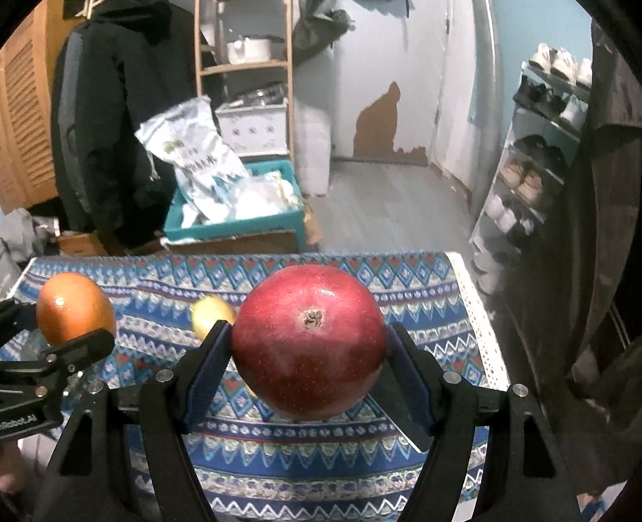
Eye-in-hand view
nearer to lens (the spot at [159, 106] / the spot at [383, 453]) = The spot at [383, 453]
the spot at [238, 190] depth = 23.6 inches
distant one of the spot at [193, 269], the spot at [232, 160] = The spot at [232, 160]
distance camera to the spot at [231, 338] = 4.1 inches
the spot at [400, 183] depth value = 57.7 inches
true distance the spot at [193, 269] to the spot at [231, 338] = 14.3 inches
